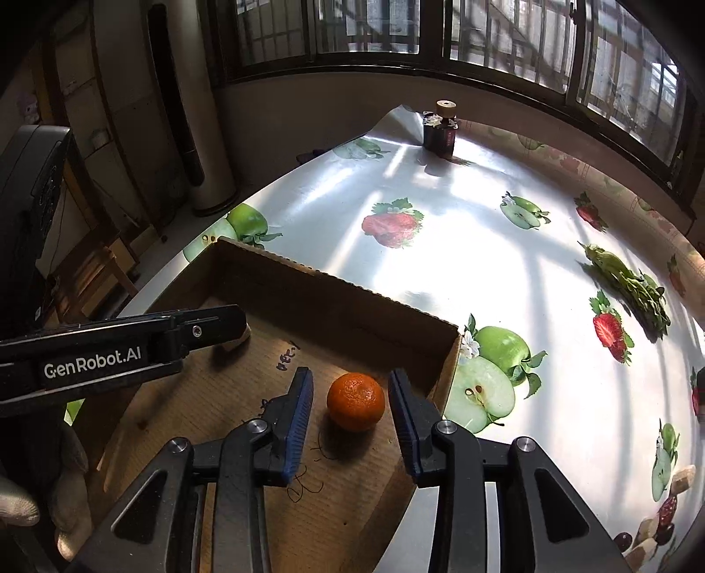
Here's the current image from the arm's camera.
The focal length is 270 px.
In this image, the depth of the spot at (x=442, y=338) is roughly 160 millimeters.
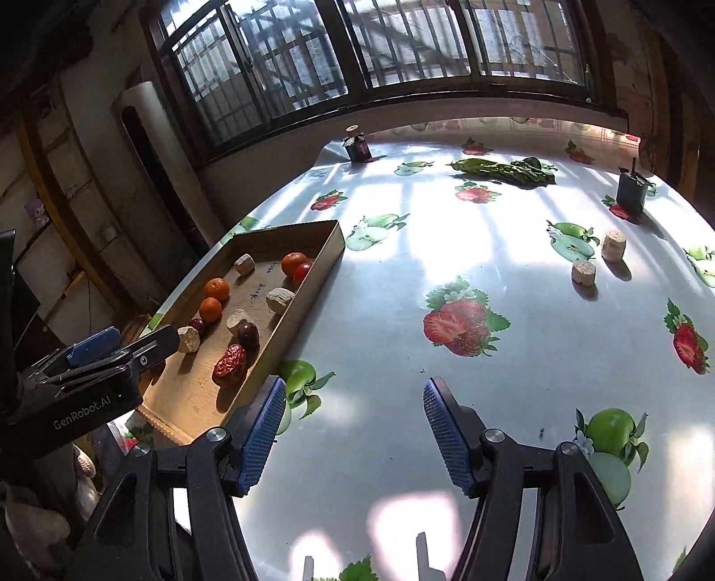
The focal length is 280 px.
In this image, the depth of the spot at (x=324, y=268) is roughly 306 millimeters.
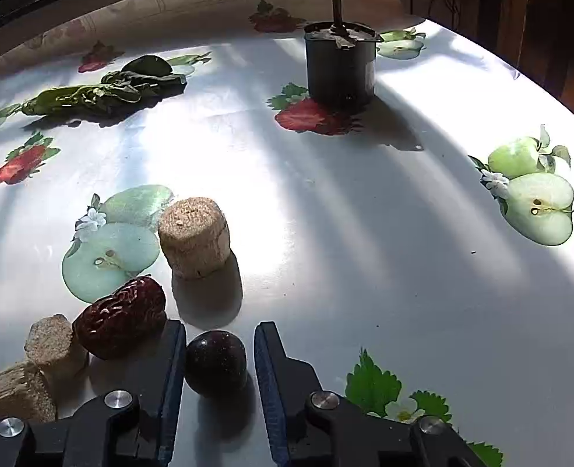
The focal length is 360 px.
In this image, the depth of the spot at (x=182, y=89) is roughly 321 millimeters.
